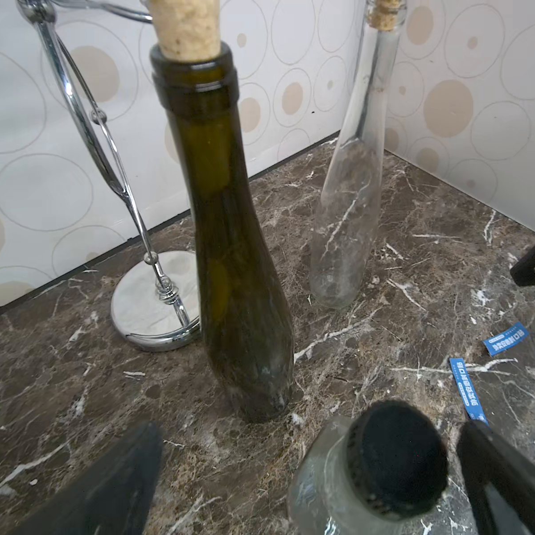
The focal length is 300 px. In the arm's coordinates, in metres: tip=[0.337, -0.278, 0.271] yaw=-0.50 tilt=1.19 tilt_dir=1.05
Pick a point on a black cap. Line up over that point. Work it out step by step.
Black cap: at (396, 456)
Spot straight below the gripper: (295, 510)
Offset right in the picture: about 0.024 m
Offset up in the picture: about -0.007 m (as if seen from straight overhead; perspective puts the point's pixel above the landing spot)
Picture right, in the arm's axes = (cos(yaw), sin(yaw)) = (cos(-0.50), sin(-0.50)) = (0.878, -0.479)
Picture up, in the arm's axes = (-sin(yaw), cos(yaw)) = (0.479, 0.878)
Move = offset right * picture right + offset up * picture up = 0.024 * (0.878, -0.479) + (-0.007) * (0.479, 0.878) = (0.018, -0.018) m
Target = tip + move = (0.337, -0.278) + (0.018, -0.018) = (0.355, -0.296) m
Length of the move = sqrt(0.018^2 + (-0.018)^2) = 0.025 m
Lined up to begin with (within 0.02 m)? 0.025 >= 0.02, so no
